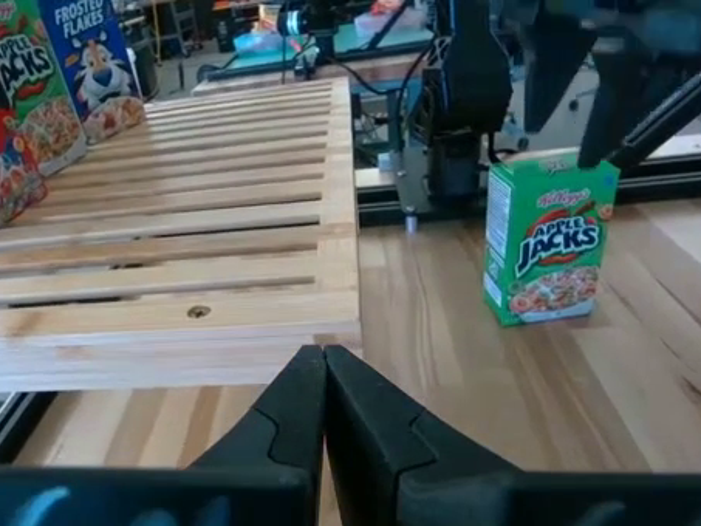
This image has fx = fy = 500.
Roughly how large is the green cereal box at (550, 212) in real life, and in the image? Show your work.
Actual size ≈ 13.0 cm
Edges: (543, 320), (555, 152)
Apparent size = √((555 - 543)² + (320 - 152)²) = 168 px
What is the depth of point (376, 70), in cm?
146.8
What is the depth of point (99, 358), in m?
0.181
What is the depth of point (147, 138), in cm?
39.5
